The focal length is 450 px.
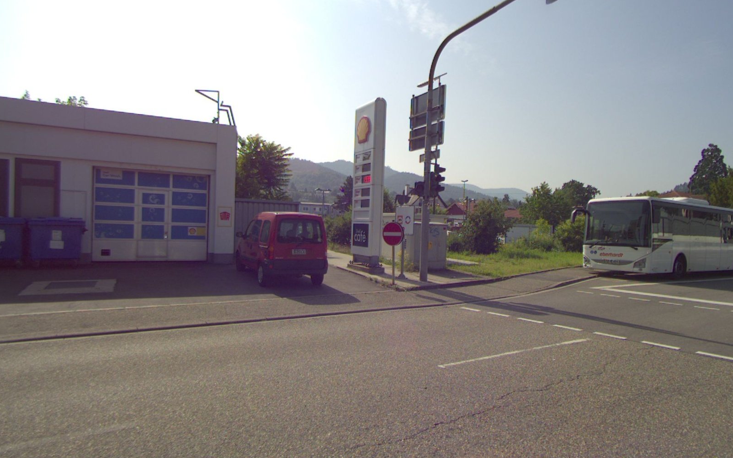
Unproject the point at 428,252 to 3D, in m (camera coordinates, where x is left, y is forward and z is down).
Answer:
(-2.06, 14.97, 0.76)

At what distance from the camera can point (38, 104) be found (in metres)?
12.3

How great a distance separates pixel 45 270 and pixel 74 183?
2.80 metres

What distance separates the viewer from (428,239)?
49.1 ft

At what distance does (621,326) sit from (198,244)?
12.4 m

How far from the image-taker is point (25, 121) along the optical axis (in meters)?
12.2

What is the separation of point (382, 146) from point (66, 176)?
921 cm

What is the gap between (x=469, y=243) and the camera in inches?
948

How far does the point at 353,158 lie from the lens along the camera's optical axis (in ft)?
47.9

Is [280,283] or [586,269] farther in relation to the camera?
[586,269]

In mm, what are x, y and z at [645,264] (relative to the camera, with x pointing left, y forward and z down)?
(-10070, 16235, 1230)

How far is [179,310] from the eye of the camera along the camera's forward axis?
799 centimetres

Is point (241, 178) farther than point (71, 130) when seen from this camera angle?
Yes

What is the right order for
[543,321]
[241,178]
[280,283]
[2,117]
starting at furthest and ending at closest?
[241,178], [2,117], [280,283], [543,321]

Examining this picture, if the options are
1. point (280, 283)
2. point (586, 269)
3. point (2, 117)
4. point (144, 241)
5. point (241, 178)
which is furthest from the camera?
point (241, 178)

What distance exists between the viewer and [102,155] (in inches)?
521

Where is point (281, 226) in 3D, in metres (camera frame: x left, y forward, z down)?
(2.03, 10.70, -0.06)

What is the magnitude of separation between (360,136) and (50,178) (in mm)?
8999

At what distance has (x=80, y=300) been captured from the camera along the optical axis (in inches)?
332

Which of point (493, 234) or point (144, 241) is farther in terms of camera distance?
point (493, 234)

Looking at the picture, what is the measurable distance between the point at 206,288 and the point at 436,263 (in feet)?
25.6

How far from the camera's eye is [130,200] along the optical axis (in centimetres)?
1399

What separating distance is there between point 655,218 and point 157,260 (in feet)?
56.2
